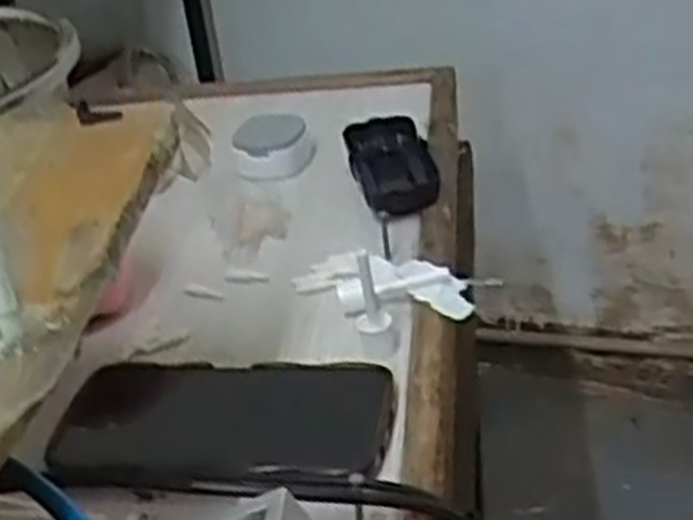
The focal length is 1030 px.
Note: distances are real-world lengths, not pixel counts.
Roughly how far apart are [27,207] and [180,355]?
17.0cm

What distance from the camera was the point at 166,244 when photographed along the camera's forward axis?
2.219ft

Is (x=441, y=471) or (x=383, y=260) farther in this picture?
(x=383, y=260)

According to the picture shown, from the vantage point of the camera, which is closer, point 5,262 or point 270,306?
point 5,262

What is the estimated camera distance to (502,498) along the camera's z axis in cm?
144.9

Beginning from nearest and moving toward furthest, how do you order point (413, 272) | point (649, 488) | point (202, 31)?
point (413, 272) → point (649, 488) → point (202, 31)

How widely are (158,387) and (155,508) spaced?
0.290 feet

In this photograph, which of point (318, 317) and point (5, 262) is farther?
point (318, 317)

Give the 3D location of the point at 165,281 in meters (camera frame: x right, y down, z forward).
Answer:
(-0.115, 0.014, 0.654)

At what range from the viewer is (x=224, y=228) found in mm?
692

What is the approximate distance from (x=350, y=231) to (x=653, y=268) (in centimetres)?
99.7

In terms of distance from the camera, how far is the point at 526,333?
1.675 metres

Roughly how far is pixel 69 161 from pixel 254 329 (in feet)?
0.652

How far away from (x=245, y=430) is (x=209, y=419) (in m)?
0.022

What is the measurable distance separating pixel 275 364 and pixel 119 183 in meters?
0.162

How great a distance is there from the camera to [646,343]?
1.587 meters

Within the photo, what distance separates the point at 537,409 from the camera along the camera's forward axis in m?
1.676

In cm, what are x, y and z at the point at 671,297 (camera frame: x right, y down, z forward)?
(48.4, 5.6, 151.9)

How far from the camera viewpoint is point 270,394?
1.787 ft

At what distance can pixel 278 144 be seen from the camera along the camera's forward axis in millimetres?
760

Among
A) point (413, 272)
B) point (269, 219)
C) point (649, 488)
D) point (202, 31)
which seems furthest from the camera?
point (202, 31)

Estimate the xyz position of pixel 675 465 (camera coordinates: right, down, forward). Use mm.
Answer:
(469, 293, 1450)

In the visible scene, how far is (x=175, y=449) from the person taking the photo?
1.777 ft
